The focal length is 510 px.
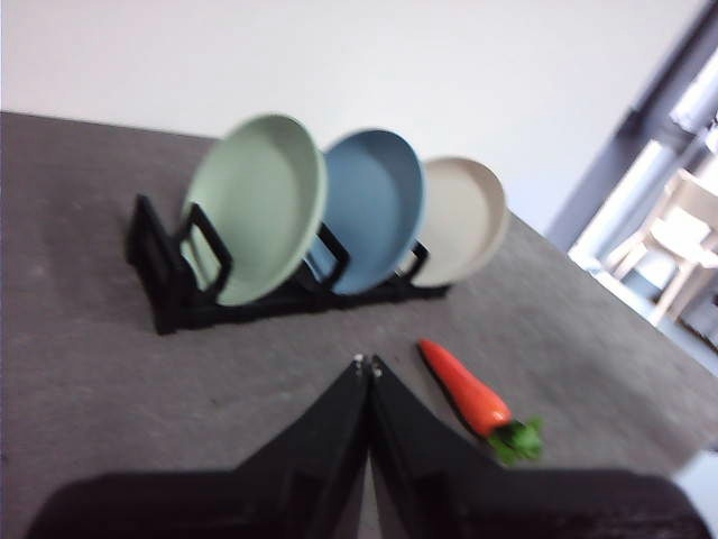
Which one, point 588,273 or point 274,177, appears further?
point 588,273

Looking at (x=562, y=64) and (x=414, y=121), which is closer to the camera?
(x=414, y=121)

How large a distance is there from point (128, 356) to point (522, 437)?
1.206 feet

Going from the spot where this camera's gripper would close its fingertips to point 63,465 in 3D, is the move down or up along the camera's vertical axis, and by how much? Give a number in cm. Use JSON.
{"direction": "down", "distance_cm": 10.4}

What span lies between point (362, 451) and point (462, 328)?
581 mm

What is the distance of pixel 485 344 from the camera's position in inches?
26.44

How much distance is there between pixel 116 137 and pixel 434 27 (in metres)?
0.595

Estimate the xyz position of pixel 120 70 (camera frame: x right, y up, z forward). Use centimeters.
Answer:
(-34.7, 28.2, 72.1)

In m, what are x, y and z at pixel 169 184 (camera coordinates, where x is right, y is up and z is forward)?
(-0.263, 0.114, 0.682)

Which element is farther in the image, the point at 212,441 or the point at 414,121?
the point at 414,121

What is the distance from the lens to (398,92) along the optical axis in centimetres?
102.0

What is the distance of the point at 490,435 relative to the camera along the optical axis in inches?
20.10

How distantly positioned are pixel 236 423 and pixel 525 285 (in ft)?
1.952

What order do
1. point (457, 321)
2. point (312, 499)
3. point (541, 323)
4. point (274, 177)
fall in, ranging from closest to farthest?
point (312, 499), point (274, 177), point (457, 321), point (541, 323)

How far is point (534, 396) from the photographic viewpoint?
2.038 ft

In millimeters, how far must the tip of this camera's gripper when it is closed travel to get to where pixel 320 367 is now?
392

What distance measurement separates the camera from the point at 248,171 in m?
0.559

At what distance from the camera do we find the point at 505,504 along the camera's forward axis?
53mm

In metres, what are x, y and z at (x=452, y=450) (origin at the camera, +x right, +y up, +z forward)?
(0.014, -0.030, 0.084)

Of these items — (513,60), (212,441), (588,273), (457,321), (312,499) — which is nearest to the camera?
(312,499)

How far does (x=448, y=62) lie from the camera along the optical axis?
1.033 meters

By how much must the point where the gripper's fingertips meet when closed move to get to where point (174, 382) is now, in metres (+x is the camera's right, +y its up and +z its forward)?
(-0.162, -0.068, 0.298)

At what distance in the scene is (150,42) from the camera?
0.717 m

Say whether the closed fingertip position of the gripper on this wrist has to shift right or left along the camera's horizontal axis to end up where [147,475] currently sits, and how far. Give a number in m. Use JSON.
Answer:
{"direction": "left", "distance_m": 0.025}

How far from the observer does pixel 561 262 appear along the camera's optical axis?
1.029m

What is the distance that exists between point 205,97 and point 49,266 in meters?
0.433
